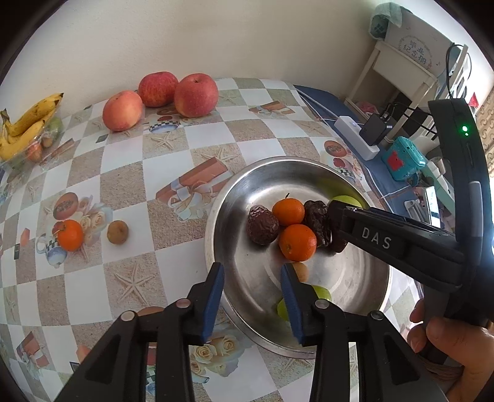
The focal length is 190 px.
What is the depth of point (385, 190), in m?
0.292
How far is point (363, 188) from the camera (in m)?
0.290
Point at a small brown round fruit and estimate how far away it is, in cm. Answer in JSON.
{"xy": [117, 233], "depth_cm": 15.8}
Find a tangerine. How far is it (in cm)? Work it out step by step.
Pixel: (297, 242)
Opposite edges: (278, 242), (316, 242)
Size in pixels = 316 - 278 = 38 px
Physical size: about 3.9 cm
Depth = focal length * physical size / size in pixels = 190 * 3.9 / 38 = 19.5 cm
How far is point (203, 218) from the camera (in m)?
0.206
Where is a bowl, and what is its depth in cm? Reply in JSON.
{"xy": [357, 280], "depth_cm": 21.0}
